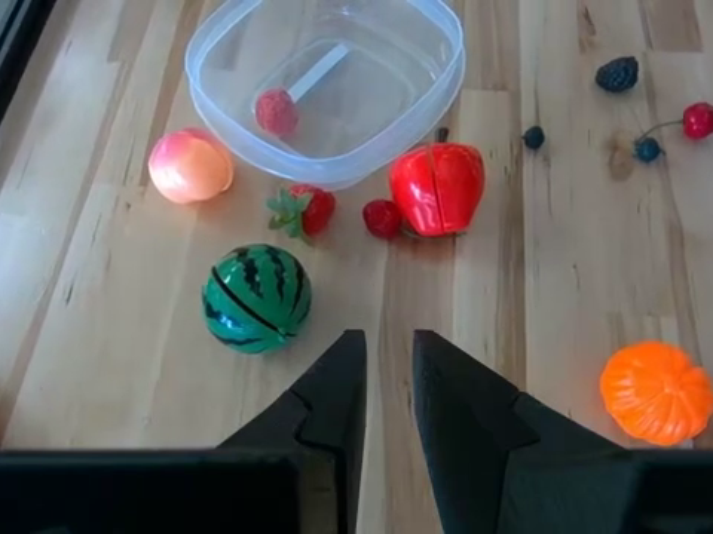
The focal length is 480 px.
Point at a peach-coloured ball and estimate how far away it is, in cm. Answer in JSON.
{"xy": [190, 160], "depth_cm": 30.8}
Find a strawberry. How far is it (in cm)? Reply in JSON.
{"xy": [302, 206], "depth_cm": 30.2}
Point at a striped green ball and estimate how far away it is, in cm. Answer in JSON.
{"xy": [256, 289], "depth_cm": 25.0}
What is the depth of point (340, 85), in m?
0.368
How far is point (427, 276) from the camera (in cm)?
30.6
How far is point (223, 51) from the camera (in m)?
0.390
